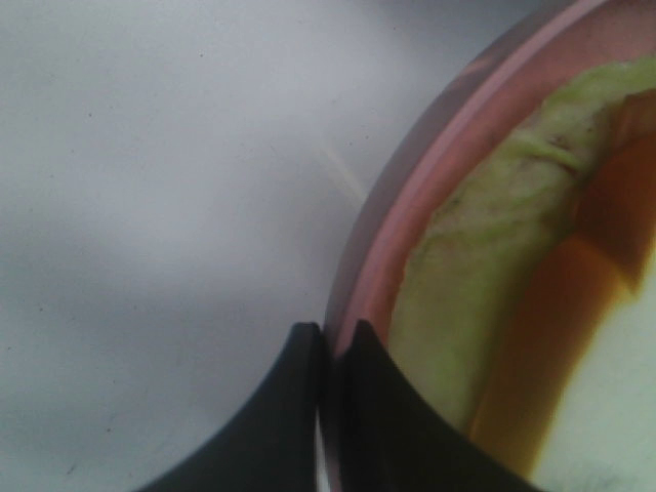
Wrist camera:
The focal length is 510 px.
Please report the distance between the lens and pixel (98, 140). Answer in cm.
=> 19.9 centimeters
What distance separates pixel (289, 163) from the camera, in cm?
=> 23.3 centimeters
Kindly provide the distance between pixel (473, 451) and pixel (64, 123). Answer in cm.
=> 18.4 centimeters
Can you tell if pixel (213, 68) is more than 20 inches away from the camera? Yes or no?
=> No
